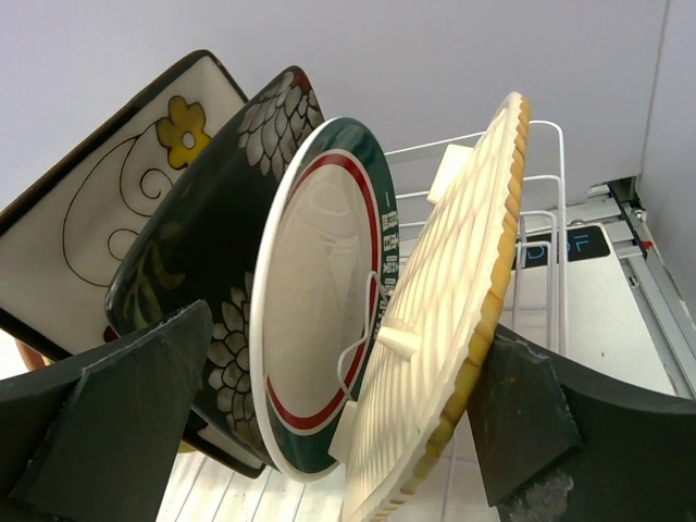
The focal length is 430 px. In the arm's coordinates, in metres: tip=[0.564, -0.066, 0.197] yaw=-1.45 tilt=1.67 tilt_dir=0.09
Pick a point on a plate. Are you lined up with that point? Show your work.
Plate: pixel (332, 225)
Spot straight below the gripper: (435, 481)
Gap right in the image ≈ -0.017 m
Gap up in the image ≈ 0.094 m
Image right, in the arm's axes = (cos(yaw), sin(yaw)) = (cos(-1.45), sin(-1.45)) = (0.121, -0.993)
Image up, in the arm's axes = (-sin(yaw), cos(yaw)) = (0.993, 0.121)
Move = gap right · image right + gap up · image up = -0.017 · (0.121, -0.993) + 0.094 · (0.993, 0.121) = (0.091, 0.028) m
New position = tip + move = (0.564, -0.066) + (0.091, 0.028) = (0.655, -0.038) m
Length of the move = √(0.091² + 0.028²) = 0.095 m
Lined up (within 0.02 m)? 0.095 ≥ 0.02, so no
